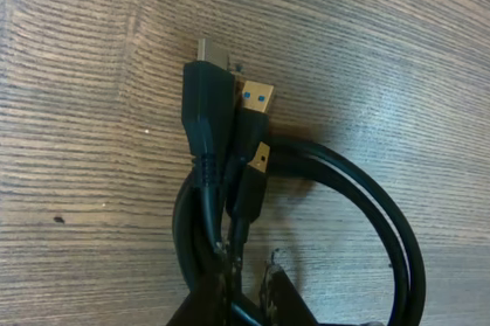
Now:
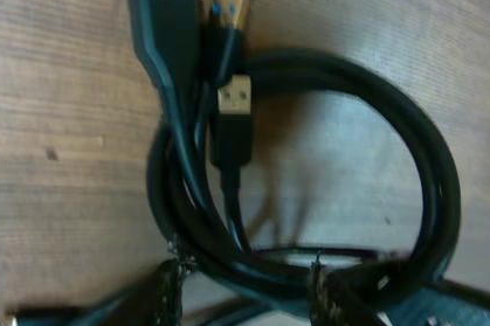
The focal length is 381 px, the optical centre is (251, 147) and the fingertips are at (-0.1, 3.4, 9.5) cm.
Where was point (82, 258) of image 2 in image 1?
[87, 315]
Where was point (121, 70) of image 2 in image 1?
[121, 143]
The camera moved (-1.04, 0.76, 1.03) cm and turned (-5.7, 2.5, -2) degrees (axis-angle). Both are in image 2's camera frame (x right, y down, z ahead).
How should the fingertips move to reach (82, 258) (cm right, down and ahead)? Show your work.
Same point in image 1: (87, 315)
Lens distortion: small
Without the rotation = (87, 315) rotated by (5.7, -2.5, 2) degrees = (68, 268)
Parallax in x = 68 − 82 = -14 px
Pixels from centre = 68 − 251 = -183 px
Depth = (focal length × move right − pixels from centre × move ahead) / parallax = (381 × (-1.04) − (-183) × 1.03) / (-14) = (-396.24 − (-188.49)) / (-14) = -207.75 / (-14) = 14.8 cm
Right of the camera = (x − centre x) × depth / focal length = (82 − 251) × 14.8 / 381 = -6.6 cm
Down from the camera = (y − centre y) × depth / focal length = (258 − 147) × 14.8 / 381 = 4.3 cm
Offset = (right, down, depth) − fingertips = (-6.6, 4.3, 14.8) − (-0.1, 3.4, 9.5) = (-6.5, 0.9, 5.3) cm
Would closing now pinch that exact spot? no
